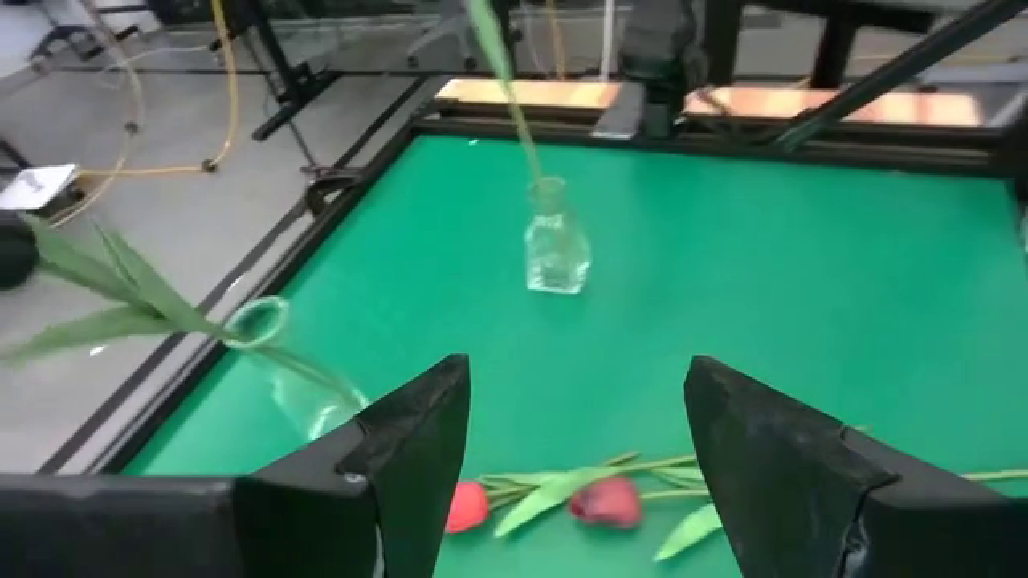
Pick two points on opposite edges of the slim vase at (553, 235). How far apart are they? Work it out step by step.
Real span ≈ 5.8 cm
Edge pixels: (526, 235), (585, 235)
Span in pixels = 585 - 526 = 59 px
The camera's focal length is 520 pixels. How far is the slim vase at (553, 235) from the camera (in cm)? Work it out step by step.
Distance from the camera = focal length · real span / span in pixels = 520 · 5.8 / 59 = 51.1 cm
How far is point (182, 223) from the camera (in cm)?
229.7
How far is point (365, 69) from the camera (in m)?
3.094
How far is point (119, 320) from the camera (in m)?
0.287
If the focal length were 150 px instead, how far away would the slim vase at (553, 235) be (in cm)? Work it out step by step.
Distance from the camera = focal length · real span / span in pixels = 150 · 5.8 / 59 = 14.7 cm
